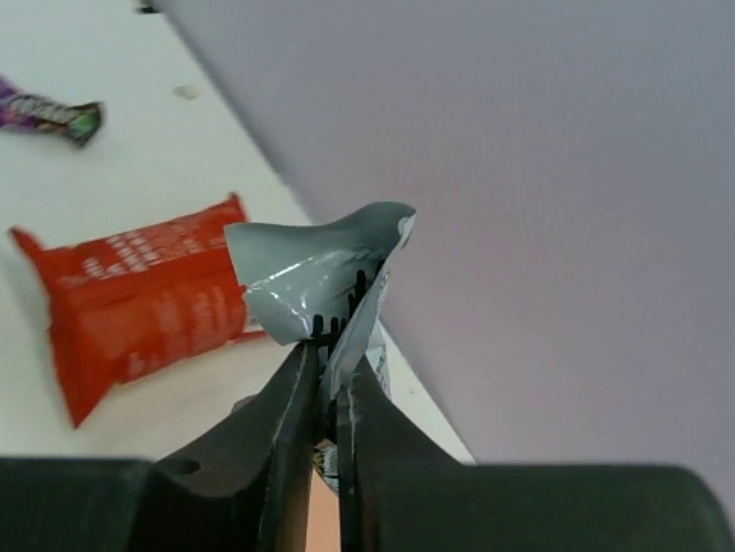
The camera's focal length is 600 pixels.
[INFO] the crumpled silvery-blue packet at x=317, y=273 camera range: 0.148 m
[INFO] the surface at x=488, y=418 z-depth: 0.723 m
[INFO] the surface at x=98, y=447 z distance from camera: 0.534 m
[INFO] more distant of the surface at x=534, y=86 / the surface at x=58, y=151: The surface at x=58, y=151
[INFO] farthest of the surface at x=163, y=308 and the surface at x=238, y=235: The surface at x=163, y=308
[INFO] the surface at x=648, y=182 depth estimate: 0.524 m
